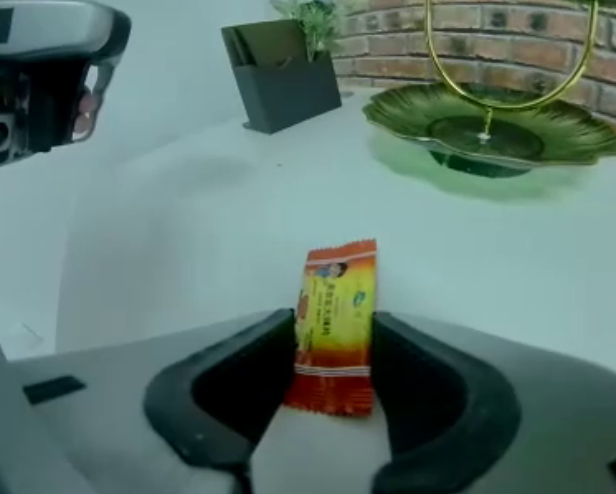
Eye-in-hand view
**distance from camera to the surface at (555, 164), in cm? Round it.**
It's roughly 10 cm from the lens.

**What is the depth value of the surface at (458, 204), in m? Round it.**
Close to 0.17 m.

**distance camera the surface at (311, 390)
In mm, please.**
Its depth is about 120 mm.

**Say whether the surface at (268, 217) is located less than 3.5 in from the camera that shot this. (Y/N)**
N

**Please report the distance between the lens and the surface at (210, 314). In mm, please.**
That's 148 mm.

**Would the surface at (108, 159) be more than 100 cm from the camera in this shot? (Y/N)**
N

